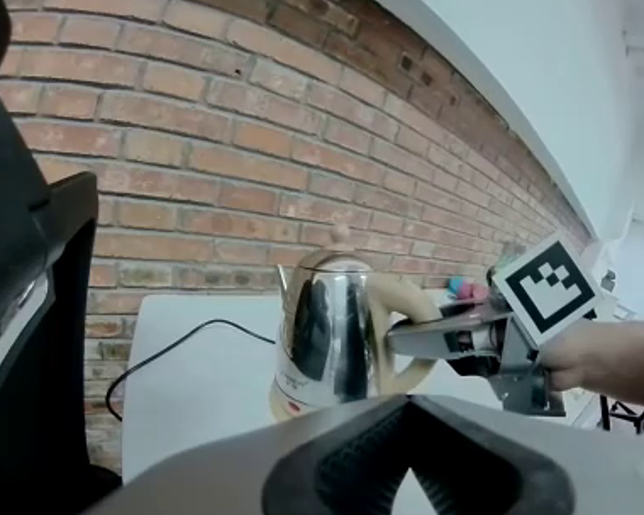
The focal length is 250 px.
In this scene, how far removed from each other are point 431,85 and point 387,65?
0.15 m

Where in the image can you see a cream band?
[299, 395]

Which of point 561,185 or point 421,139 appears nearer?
point 421,139

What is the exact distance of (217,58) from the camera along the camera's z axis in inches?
16.24

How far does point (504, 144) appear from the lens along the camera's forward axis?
769 millimetres

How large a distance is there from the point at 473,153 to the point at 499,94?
0.22m

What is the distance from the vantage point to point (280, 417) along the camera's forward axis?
29.9cm

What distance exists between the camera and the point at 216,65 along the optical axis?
0.42 m

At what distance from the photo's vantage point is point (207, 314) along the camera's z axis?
1.656 feet

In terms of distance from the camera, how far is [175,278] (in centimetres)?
53.4

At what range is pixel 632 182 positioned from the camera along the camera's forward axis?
1.58m

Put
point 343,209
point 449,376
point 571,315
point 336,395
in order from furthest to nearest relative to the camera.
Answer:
point 343,209, point 449,376, point 336,395, point 571,315

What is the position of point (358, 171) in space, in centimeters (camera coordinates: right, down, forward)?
(8.1, -20.8, 60.6)

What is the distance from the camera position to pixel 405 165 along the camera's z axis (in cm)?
64.9

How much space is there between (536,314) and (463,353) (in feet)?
0.24

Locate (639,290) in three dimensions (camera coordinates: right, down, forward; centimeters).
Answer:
(555.9, 57.5, 227.5)

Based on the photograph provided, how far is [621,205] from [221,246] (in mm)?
3997

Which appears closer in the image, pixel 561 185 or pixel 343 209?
pixel 343 209
